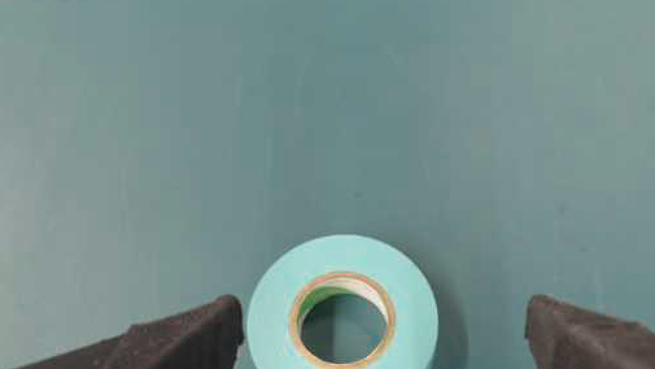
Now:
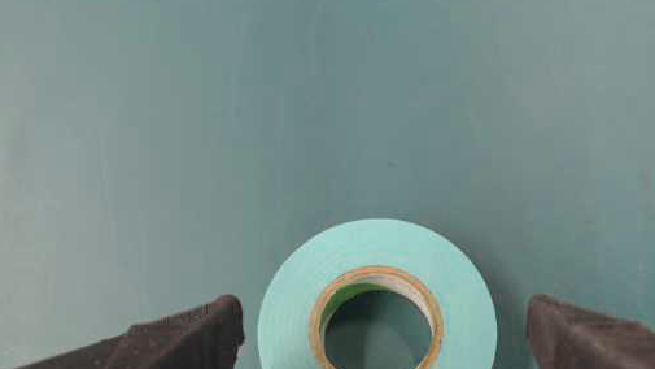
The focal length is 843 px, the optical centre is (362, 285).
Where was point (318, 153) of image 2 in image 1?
[296, 184]
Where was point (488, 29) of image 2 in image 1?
[434, 87]
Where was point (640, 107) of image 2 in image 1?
[555, 150]
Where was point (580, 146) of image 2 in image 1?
[507, 180]
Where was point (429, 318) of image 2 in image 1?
[385, 313]
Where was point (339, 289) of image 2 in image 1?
[313, 289]
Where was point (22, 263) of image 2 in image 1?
[51, 270]
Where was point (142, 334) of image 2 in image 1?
on the gripper
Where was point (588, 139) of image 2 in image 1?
[513, 175]
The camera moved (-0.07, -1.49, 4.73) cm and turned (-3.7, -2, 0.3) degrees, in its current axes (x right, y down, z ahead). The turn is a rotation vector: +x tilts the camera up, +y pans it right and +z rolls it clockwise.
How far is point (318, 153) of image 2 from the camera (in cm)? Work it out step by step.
Match in image 1: (296, 184)
Lens distortion: small
With the camera's turn undone = (296, 184) rotated by (3.7, 2, -0.3) degrees = (324, 129)
Shift in y = 129 - 153 = -24 px
Pixels from centre = 129 - 285 = -156 px
Depth = (focal length × move down - pixels from centre × move ahead) / shift = (843 × (-1.49) - (-156) × 4.73) / (-24) = (-1256.07 - (-737.88)) / (-24) = -518.19 / (-24) = 21.6 cm
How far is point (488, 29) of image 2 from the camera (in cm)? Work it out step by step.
Match in image 1: (434, 87)
Lens distortion: small
With the camera's turn undone = (434, 87) rotated by (3.7, 2, -0.3) degrees = (464, 27)
Shift in x = 464 - 488 = -24 px
Pixels from centre = 464 - 362 = 102 px
Depth = (focal length × move right - pixels from centre × move ahead) / shift = (843 × (-0.07) - 102 × 4.73) / (-24) = (-59.01 - 482.46) / (-24) = -541.47 / (-24) = 22.6 cm
